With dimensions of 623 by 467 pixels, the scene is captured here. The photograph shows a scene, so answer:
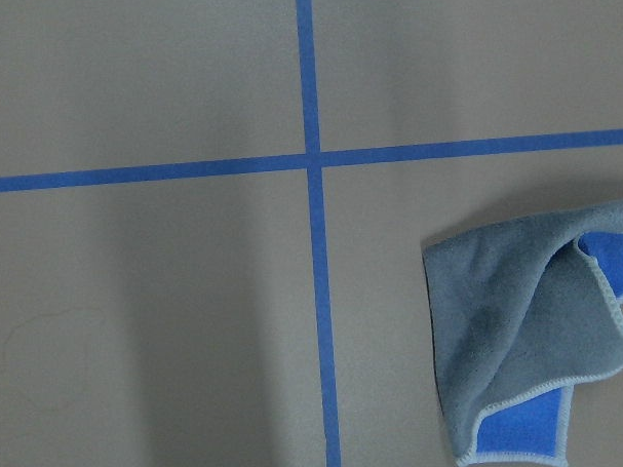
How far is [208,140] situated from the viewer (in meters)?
0.320

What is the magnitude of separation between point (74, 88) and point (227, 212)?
133 millimetres

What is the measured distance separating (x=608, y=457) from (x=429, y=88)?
0.287 m

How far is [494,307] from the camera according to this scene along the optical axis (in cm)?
30.9

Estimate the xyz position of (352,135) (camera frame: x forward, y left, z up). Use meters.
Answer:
(0.318, -0.028, 0.065)

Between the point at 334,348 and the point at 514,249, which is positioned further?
the point at 334,348

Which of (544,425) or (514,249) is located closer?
(514,249)

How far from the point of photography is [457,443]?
323mm

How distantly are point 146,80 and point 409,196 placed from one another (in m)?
0.194

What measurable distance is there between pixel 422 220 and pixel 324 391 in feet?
0.452

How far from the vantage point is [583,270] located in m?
0.285

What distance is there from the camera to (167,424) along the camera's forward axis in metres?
0.336

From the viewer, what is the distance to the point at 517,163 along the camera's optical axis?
319 millimetres

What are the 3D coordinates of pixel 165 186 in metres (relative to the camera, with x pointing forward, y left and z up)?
(0.323, 0.100, 0.032)

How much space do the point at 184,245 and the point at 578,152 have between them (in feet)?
0.896

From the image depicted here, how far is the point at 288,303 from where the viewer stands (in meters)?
0.328

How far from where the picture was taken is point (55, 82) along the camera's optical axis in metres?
0.319

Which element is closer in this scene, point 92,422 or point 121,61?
point 121,61

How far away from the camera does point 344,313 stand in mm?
328

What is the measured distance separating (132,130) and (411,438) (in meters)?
0.289

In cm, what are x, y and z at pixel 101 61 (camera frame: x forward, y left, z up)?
(31.7, 14.2, 11.6)
